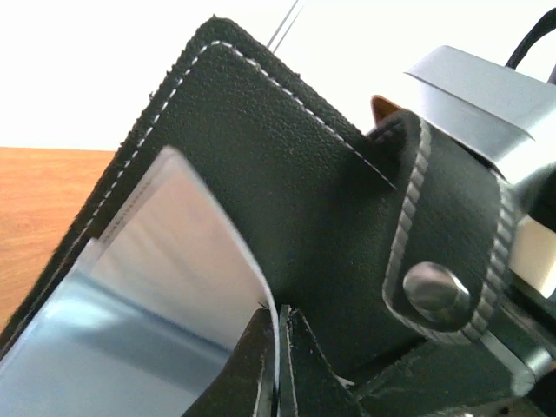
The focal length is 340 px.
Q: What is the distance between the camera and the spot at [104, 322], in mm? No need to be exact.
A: 95 millimeters.
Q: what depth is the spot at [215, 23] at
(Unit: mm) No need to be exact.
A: I'd say 62 millimeters.
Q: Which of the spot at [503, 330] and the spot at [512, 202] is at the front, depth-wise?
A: Should be the spot at [512, 202].
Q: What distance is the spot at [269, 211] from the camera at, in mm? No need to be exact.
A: The depth is 77 millimeters.
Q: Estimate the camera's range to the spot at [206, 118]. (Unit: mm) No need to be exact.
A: The depth is 67 millimeters.
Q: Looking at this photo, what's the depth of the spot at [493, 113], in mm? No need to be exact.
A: I'd say 74 millimeters.
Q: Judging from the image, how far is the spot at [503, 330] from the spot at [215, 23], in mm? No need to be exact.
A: 108 millimeters or so.
